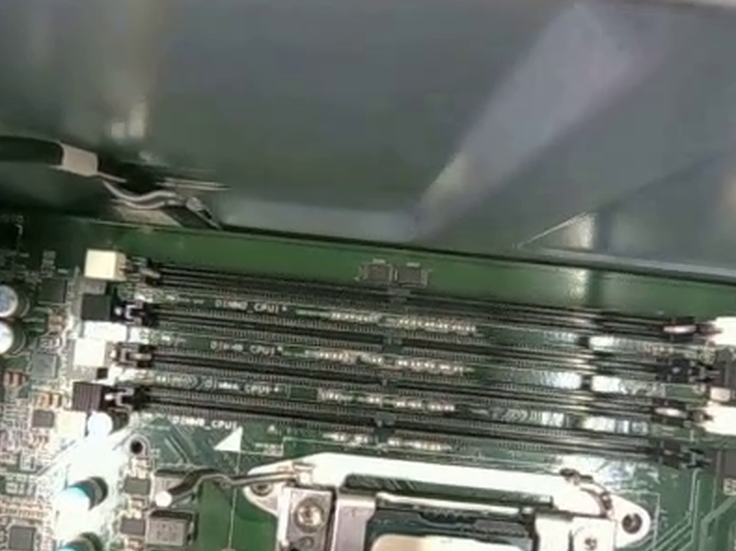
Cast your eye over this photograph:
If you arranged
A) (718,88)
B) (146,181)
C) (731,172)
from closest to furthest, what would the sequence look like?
(718,88)
(731,172)
(146,181)

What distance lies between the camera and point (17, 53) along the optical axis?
0.315ft

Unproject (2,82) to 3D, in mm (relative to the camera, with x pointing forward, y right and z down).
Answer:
(108, -54, -29)

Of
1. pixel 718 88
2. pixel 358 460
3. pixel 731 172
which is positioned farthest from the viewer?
pixel 358 460

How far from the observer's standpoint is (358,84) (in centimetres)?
9.5

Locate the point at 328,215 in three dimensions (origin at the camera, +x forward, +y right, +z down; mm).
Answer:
(179, -10, -14)

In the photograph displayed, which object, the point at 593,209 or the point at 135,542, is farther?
the point at 135,542

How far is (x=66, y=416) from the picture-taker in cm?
17.9

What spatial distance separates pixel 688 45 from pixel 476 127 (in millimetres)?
34

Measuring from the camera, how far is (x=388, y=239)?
189mm

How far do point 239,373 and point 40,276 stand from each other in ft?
0.19

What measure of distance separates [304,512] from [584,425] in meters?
0.07

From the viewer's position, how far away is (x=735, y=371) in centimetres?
17.9

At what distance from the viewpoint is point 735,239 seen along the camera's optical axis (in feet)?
0.51

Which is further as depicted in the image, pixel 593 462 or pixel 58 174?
pixel 593 462

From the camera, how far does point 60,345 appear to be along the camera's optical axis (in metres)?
0.18

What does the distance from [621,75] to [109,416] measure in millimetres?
138

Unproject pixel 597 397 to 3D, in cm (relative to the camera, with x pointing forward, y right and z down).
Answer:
(19.1, 5.8, 3.1)

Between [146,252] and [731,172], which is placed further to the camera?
[146,252]

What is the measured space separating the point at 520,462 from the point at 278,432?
0.06 meters

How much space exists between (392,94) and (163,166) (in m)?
0.07

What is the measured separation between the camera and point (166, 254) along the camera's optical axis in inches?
7.31

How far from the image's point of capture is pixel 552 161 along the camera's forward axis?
0.11m
